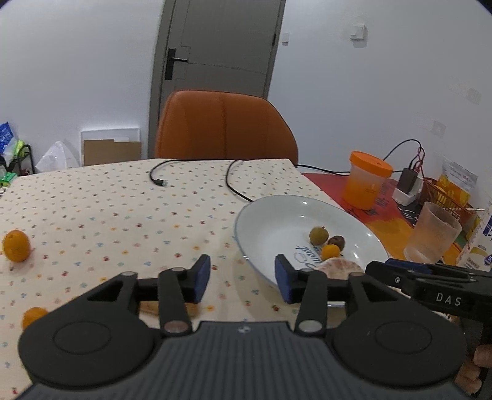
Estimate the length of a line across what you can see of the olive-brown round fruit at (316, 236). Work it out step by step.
True size: about 2.6 cm
Opposite edges: (310, 242), (325, 229)
Size in pixels = sqrt((325 - 310)^2 + (242 - 229)^2) = 20 px
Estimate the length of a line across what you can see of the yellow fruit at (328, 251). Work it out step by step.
True size: about 2.5 cm
Opposite edges: (320, 254), (339, 248)
Size in pixels = sqrt((339 - 320)^2 + (254 - 248)^2) = 20 px
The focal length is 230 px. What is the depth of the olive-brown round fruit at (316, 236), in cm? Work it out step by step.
Distance = focal length * true size / size in pixels = 230 * 2.6 / 20 = 29.9 cm
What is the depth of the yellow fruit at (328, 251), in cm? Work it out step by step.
Distance = focal length * true size / size in pixels = 230 * 2.5 / 20 = 28.8 cm
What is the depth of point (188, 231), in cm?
29.6
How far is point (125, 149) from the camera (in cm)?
142.1
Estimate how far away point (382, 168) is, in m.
0.396
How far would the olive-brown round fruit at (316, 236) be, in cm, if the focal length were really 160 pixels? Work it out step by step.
Distance = focal length * true size / size in pixels = 160 * 2.6 / 20 = 20.8 cm
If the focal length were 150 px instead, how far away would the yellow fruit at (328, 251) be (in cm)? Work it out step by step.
Distance = focal length * true size / size in pixels = 150 * 2.5 / 20 = 18.8 cm
